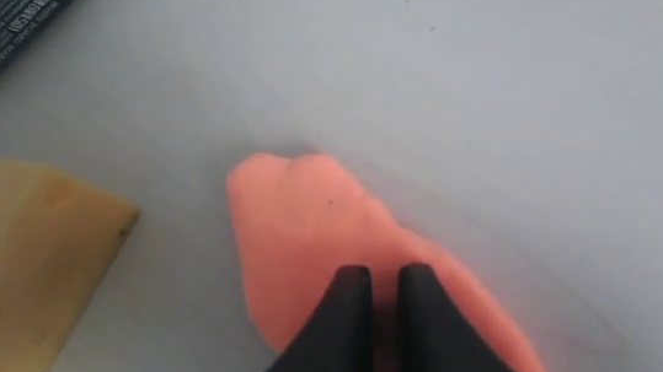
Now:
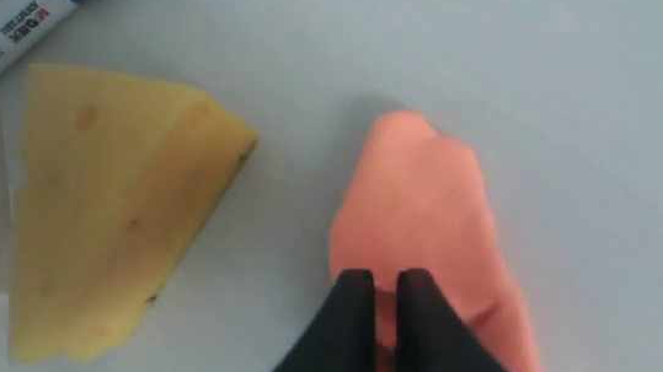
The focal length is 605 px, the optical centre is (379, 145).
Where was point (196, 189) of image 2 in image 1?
[66, 269]
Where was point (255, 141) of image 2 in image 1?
[136, 214]
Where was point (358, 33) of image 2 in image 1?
[238, 93]
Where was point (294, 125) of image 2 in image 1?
[177, 193]
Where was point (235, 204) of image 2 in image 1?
[118, 280]
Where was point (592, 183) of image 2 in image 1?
[463, 224]
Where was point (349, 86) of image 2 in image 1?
[230, 147]
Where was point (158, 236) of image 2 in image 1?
[26, 322]
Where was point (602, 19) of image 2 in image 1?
[466, 56]
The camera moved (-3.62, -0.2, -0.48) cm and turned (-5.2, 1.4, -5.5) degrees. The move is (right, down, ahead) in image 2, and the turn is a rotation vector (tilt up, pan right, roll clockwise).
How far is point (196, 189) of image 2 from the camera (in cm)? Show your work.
Match in image 1: (66, 269)
Lens distortion: small
Without the rotation = (66, 269) rotated by (5.2, -1.4, 5.5) degrees = (43, 183)
Shift in x = 43 - 196 = -153 px
Pixels from centre = 43 - 379 = -336 px
Depth = (focal length * move right - pixels from centre * move ahead) / shift = (605 * (-3.62) - (-336) * (-0.48)) / (-153) = (-2190.1 - 161.28) / (-153) = -2351.38 / (-153) = 15.4 cm
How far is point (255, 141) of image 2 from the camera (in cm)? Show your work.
Match in image 1: (136, 214)
Lens distortion: small
Without the rotation = (136, 214) rotated by (5.2, -1.4, 5.5) degrees = (117, 135)
Shift in x = 117 - 255 = -138 px
Pixels from centre = 117 - 379 = -262 px
Depth = (focal length * move right - pixels from centre * move ahead) / shift = (605 * (-3.62) - (-262) * (-0.48)) / (-138) = (-2190.1 - 125.76) / (-138) = -2315.86 / (-138) = 16.8 cm
